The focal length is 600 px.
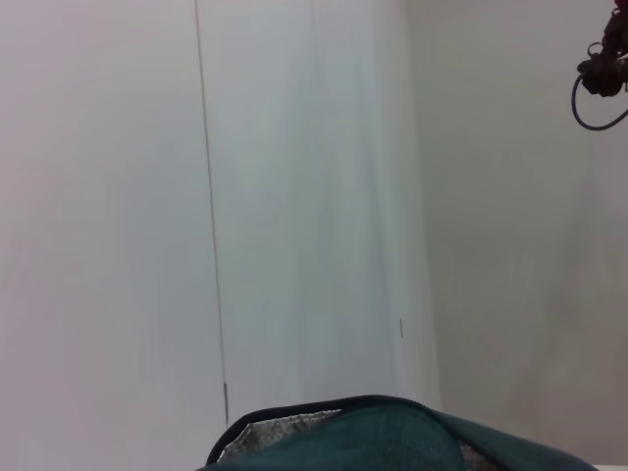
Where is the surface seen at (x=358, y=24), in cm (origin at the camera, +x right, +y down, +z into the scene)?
(9.9, -41.7, 116.8)

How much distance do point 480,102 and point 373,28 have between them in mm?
392

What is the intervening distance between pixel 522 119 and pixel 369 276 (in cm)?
65.0

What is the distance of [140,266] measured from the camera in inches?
21.11

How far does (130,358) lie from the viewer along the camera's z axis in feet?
1.70

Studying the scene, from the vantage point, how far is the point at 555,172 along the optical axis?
1432 mm

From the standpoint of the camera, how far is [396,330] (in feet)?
4.05

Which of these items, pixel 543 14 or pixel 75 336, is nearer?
pixel 75 336

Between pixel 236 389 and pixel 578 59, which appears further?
pixel 578 59

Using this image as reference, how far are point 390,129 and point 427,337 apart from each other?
20.28 inches

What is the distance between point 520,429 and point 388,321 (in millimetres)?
540

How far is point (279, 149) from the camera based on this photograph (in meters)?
0.80

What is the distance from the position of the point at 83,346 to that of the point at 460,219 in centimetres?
118.8

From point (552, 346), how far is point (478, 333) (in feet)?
0.56

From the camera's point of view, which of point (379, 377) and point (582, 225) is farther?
point (582, 225)

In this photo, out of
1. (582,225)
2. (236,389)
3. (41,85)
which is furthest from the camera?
(582,225)

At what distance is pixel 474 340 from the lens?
1497 millimetres

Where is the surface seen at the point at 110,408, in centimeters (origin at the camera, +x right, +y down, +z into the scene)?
(-16.2, 14.0, 49.6)

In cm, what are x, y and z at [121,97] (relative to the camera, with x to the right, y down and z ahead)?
(-16.4, -12.4, 52.9)

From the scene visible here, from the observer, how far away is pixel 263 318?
737mm

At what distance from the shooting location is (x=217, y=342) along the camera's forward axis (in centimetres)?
64.1

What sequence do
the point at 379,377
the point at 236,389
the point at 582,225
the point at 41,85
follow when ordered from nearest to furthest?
the point at 41,85 < the point at 236,389 < the point at 379,377 < the point at 582,225

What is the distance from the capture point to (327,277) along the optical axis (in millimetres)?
925
